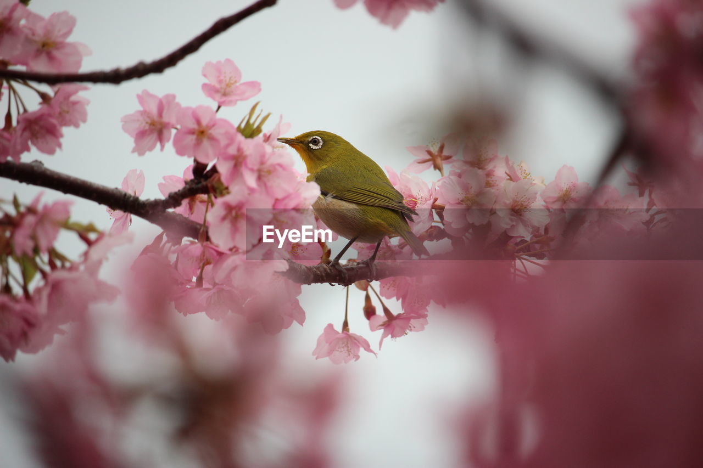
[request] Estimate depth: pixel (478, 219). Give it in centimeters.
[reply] 48.7
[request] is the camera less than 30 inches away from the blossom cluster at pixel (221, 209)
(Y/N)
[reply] Y
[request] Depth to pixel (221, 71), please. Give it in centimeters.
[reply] 43.2
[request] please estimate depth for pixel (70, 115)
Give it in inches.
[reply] 16.4
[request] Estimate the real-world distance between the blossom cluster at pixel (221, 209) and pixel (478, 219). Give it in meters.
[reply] 0.192
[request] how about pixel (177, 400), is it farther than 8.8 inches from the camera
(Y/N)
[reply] Y
